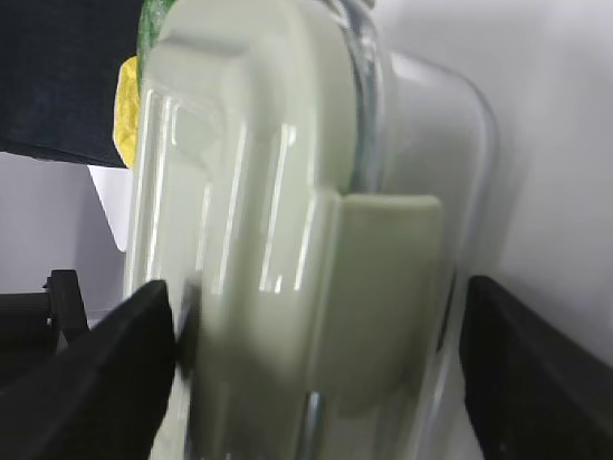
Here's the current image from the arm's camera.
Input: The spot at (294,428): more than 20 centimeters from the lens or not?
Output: No
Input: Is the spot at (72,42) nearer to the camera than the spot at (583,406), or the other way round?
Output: The spot at (583,406)
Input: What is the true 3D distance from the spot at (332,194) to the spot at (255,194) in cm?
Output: 1.4 centimeters
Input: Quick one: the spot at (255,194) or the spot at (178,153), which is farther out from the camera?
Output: The spot at (178,153)
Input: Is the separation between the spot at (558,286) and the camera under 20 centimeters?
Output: Yes
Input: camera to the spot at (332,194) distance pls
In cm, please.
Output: 7.5 centimeters
